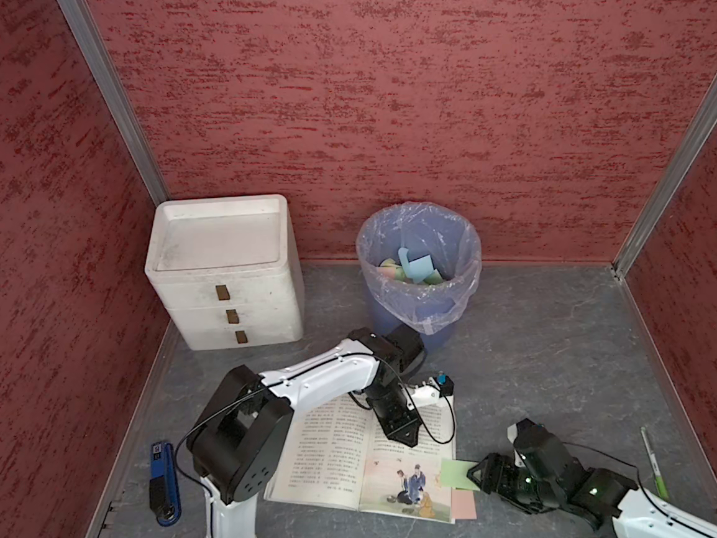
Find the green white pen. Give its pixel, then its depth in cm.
(658, 479), 86.4 cm
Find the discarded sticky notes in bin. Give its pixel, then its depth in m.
(419, 269), 1.031 m
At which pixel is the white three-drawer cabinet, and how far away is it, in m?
(228, 268), 0.879 m
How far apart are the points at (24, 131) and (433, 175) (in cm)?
75.6
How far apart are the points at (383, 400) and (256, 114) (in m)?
0.645
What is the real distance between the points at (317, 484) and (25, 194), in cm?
67.7
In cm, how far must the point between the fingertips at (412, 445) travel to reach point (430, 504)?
10.8
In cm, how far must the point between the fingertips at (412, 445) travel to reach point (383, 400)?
15.2
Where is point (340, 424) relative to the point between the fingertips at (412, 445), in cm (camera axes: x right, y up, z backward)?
-14.2, 2.4, -5.7
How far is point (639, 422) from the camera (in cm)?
94.8
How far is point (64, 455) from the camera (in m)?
0.779
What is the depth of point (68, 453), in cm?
78.8
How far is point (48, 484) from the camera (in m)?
0.748
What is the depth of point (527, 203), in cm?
111.0
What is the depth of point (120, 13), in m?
0.801
